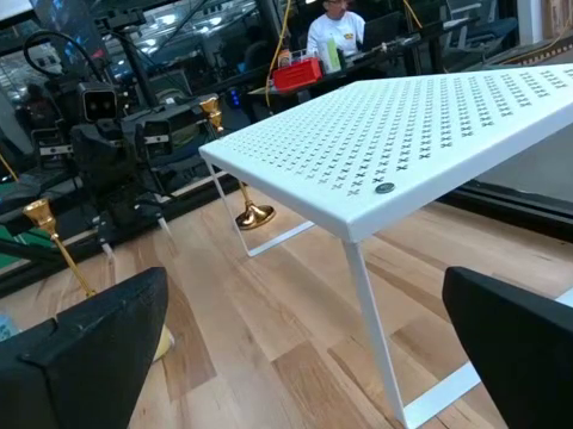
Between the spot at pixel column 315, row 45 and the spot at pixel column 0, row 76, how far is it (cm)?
249.9
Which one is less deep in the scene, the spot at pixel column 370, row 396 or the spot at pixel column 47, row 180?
spot at pixel column 370, row 396
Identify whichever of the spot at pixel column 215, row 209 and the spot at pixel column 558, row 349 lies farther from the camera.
spot at pixel column 215, row 209
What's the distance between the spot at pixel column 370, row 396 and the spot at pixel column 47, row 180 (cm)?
120.7
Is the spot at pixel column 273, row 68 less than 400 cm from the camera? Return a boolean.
True
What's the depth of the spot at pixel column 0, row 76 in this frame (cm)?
298.1
